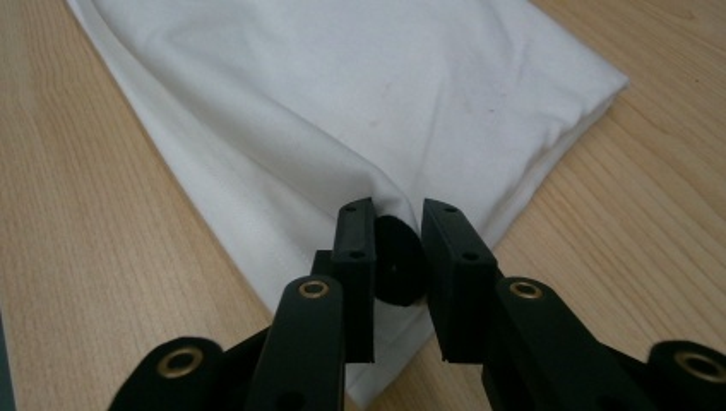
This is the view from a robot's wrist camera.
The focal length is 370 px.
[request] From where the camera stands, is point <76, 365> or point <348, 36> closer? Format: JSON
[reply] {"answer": "point <76, 365>"}
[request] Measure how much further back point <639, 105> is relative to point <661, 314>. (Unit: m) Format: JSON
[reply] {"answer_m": 0.050}
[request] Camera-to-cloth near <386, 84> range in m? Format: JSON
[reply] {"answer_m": 0.165}
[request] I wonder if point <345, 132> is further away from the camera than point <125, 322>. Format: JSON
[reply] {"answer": true}
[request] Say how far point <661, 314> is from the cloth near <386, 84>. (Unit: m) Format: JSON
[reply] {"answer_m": 0.135}
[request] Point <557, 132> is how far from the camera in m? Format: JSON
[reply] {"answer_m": 0.155}
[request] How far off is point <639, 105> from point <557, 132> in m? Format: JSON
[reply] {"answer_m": 0.058}
